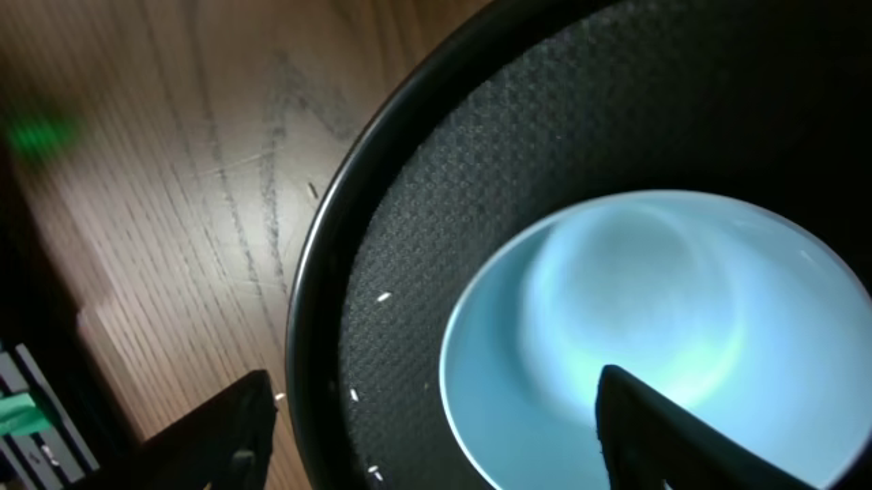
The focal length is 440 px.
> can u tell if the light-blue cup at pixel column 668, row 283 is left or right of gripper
right
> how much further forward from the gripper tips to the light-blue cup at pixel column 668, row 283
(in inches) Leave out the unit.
2.8
